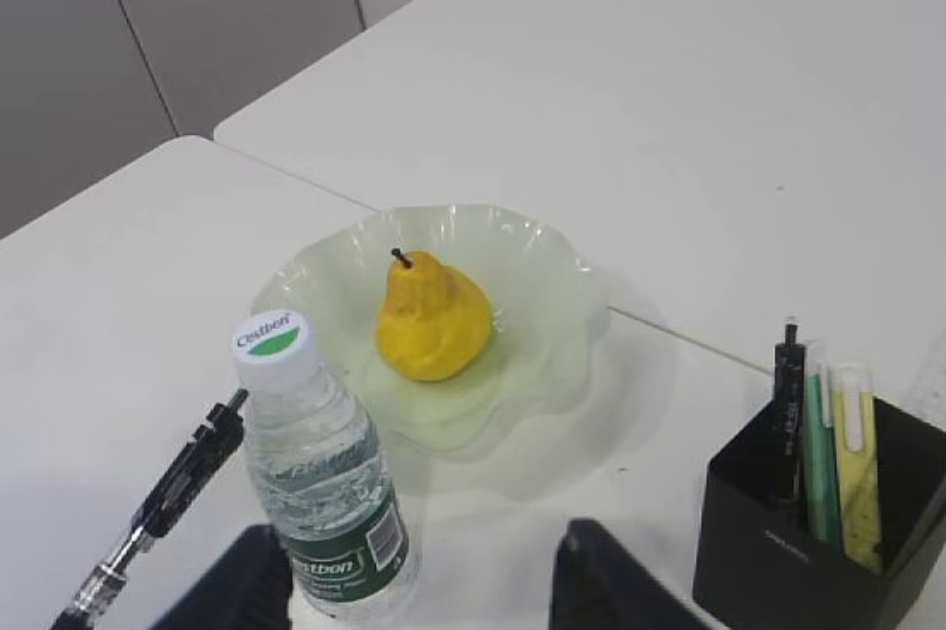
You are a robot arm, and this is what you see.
<question>How far left/right must the TCP travel to sit in line with the black pen located at <789, 355>? Answer in millimetres.</question>
<answer>right: 155 mm</answer>
<question>Current distance from fingertips to the yellow pear? Answer in millimetres.</question>
<answer>about 377 mm</answer>
<question>Distance the end effector must still advance to draw level with the black pen located at <789, 355>? Answer in millimetres.</question>
<answer>about 209 mm</answer>
<question>How far should I advance the hand so its fingertips are level with the bottle? Answer in millimetres.</question>
<answer>about 195 mm</answer>
<question>Does the bottle lie left or right of the jaws?</question>
<answer>left</answer>
